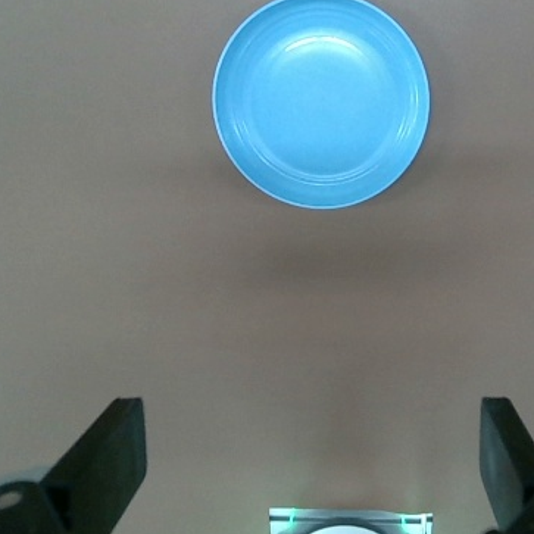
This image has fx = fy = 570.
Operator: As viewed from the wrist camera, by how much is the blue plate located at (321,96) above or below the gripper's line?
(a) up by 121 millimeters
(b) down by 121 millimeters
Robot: (a)
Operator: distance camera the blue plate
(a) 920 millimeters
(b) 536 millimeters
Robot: (b)
